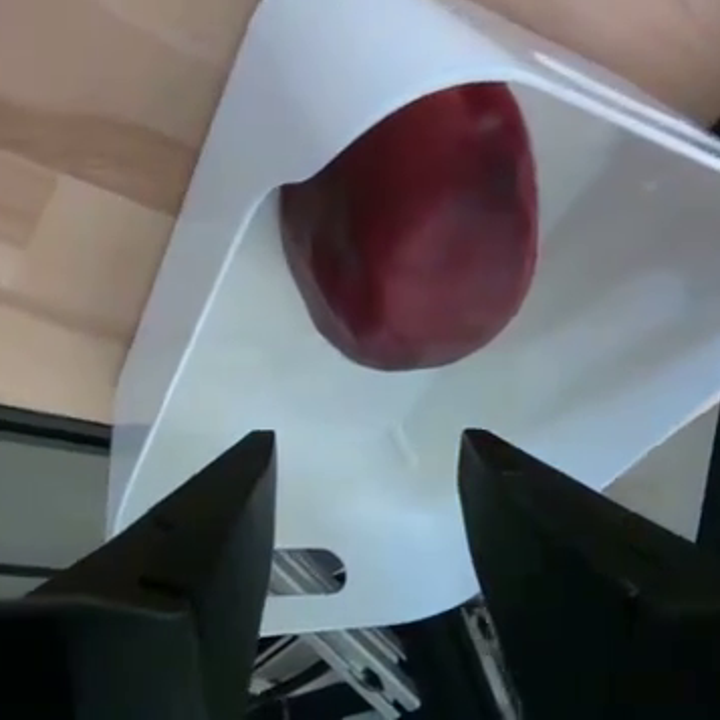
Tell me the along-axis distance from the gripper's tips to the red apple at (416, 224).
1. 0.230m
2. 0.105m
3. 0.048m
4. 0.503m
3. 0.048m
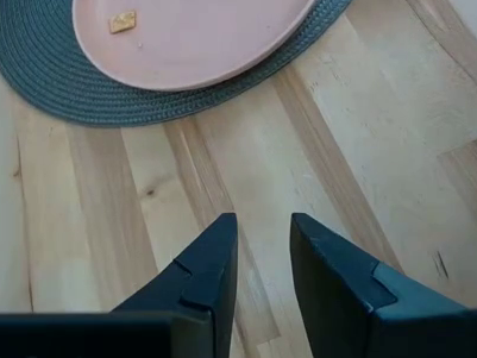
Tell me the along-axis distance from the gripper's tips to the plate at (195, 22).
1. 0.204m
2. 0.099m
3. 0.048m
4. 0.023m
1. 0.204m
